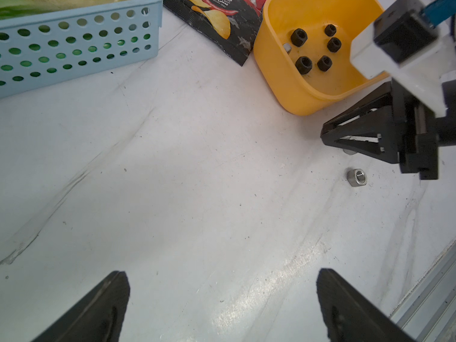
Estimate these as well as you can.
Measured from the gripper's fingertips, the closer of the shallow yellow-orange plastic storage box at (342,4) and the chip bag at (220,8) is the chip bag.
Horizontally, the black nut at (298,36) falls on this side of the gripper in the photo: right
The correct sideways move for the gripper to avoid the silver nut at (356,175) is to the left.
